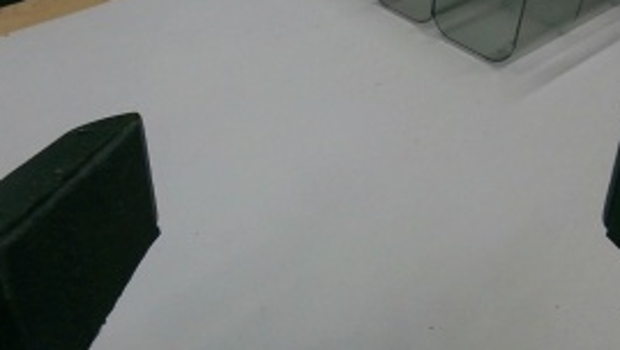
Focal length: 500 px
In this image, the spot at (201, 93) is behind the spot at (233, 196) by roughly 6.0cm.
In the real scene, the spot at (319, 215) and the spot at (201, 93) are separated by 11.6cm, point to point.
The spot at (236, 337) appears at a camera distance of 17.6cm.
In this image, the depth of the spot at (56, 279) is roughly 7.0cm.
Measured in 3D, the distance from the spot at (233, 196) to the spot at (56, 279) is 15.4cm.
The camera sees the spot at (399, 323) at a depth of 17.3cm.
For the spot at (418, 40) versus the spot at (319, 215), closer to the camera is the spot at (319, 215).
